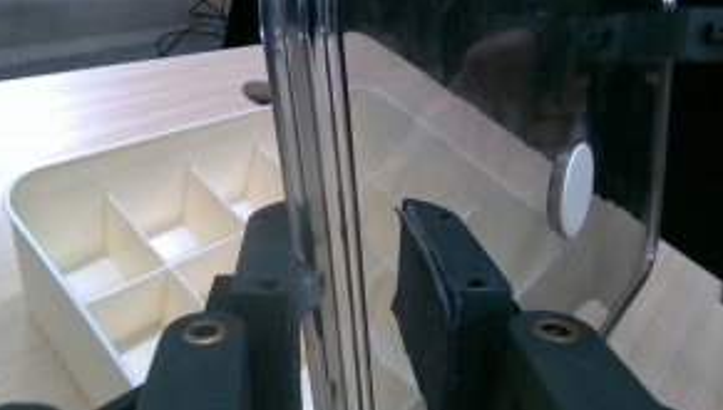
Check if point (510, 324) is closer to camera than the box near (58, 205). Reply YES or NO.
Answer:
YES.
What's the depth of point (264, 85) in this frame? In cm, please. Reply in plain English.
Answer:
Estimated at 54 cm.
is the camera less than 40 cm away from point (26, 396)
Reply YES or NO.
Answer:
YES.
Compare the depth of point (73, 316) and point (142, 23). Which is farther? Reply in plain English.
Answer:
Point (142, 23) is deeper.
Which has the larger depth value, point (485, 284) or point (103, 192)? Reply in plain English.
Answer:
Point (103, 192) sits farther back.
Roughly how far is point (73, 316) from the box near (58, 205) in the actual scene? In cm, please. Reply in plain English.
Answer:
Just about 8 cm.
